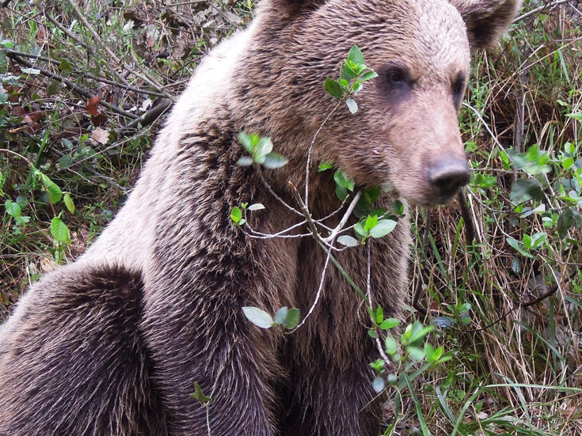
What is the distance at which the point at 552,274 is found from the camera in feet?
15.9

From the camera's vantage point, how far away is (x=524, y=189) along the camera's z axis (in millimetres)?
3418

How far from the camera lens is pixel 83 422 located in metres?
3.78

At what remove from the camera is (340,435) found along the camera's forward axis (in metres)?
3.85

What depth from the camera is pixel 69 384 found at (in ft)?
12.3

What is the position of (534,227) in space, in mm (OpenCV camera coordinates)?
(1526, 60, 5009)

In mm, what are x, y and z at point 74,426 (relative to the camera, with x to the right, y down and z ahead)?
(-1024, 991, 3774)

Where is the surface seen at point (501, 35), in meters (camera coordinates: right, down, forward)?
(1.07, -0.93, 4.09)

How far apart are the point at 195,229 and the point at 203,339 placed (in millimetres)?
493

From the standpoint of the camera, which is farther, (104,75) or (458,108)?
(104,75)

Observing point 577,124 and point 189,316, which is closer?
point 189,316

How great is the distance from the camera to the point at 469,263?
495cm

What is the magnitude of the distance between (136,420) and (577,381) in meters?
2.55

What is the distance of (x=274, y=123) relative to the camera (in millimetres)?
3586

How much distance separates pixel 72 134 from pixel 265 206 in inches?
101

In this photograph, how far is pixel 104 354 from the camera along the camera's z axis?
383cm

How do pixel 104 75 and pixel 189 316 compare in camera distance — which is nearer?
pixel 189 316

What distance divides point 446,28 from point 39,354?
95.3 inches

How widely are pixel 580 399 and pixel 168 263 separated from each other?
2.53m

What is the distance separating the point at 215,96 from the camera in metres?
3.82

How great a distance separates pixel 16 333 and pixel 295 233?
4.89 feet
